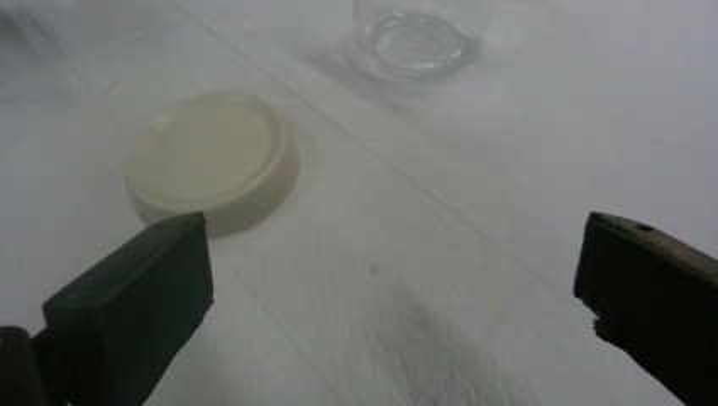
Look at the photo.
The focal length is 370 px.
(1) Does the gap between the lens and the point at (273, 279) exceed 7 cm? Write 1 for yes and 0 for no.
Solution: 1
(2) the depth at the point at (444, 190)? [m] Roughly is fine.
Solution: Approx. 0.18 m
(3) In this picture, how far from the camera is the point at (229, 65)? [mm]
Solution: Approx. 252 mm
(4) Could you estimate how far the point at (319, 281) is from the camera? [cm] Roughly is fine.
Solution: Approx. 16 cm
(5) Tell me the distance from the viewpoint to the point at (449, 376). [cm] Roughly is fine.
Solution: Approx. 14 cm
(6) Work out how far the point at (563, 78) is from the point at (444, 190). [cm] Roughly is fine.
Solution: Approx. 12 cm
